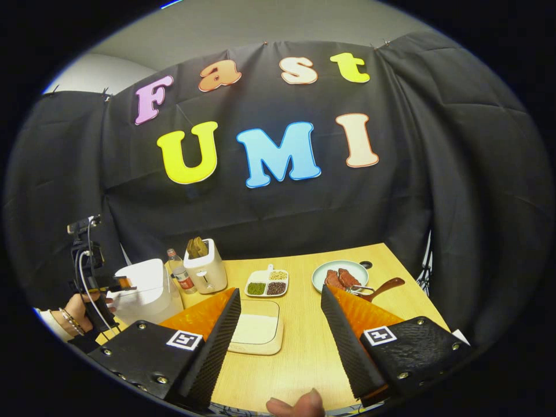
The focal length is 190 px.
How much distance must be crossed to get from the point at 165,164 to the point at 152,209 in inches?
10.93

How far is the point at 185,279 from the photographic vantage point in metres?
0.58

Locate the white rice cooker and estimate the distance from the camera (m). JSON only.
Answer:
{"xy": [146, 289], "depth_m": 0.395}

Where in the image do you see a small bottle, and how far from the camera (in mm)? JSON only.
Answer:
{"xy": [181, 278], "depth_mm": 576}

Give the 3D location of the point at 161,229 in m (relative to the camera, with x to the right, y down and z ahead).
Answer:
(-0.613, 0.119, 0.845)

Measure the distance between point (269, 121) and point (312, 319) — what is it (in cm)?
85.8

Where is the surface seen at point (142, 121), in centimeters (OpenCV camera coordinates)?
(-70.8, -52.8, 68.1)

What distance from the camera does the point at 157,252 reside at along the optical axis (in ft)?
2.84

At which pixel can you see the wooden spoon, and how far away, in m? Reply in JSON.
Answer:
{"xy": [383, 286], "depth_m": 0.322}

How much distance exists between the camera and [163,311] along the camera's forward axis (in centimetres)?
35.9

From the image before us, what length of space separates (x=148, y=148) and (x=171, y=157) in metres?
0.16

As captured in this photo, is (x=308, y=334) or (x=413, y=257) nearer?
(x=308, y=334)

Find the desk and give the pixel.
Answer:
(311, 353)

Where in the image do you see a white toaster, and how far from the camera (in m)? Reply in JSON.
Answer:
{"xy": [207, 269], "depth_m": 0.575}

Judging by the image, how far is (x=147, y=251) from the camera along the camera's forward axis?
847 millimetres

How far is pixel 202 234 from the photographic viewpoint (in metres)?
0.87

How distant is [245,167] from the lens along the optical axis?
793 millimetres

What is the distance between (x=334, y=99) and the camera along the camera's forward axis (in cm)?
70.9

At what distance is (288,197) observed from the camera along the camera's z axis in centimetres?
83.5

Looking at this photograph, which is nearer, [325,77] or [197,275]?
[197,275]

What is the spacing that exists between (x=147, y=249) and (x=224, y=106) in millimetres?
938

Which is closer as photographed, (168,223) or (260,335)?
(260,335)
